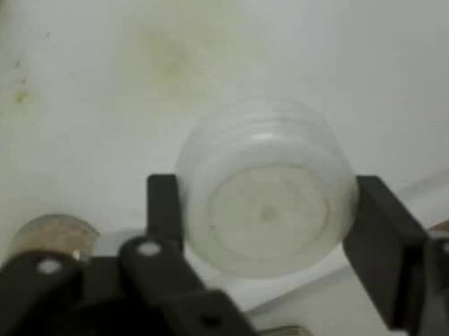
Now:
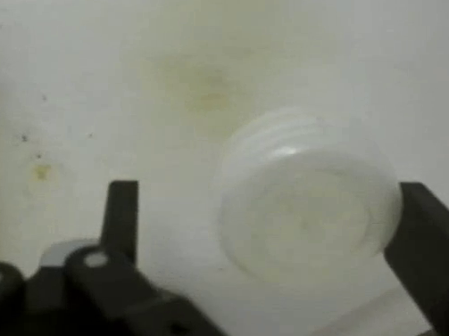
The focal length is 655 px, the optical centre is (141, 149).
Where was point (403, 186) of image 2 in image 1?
moved
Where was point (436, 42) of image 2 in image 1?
[332, 64]
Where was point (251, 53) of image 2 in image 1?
[212, 40]
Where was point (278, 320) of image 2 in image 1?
hidden
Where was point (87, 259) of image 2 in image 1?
on the gripper
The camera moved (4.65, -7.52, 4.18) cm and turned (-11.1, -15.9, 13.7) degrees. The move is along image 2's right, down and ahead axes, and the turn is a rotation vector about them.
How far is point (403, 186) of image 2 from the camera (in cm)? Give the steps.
Match in image 1: it moved, so can't triangulate
Depth ≈ 16.0 cm
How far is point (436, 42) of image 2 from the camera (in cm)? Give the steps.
Match in image 1: (332, 64)
Lens distortion: small
With the camera's turn undone = (332, 64) rotated by (11.1, 15.9, -13.7) degrees = (520, -167)
Parallax in y = -167 - 42 = -209 px
Pixels from centre = -167 - 149 = -316 px
Depth = (focal length × move down - pixels from centre × move ahead) / parallax = (655 × (-7.52) - (-316) × 4.18) / (-209) = (-4925.6 - (-1320.88)) / (-209) = -3604.72 / (-209) = 17.2 cm
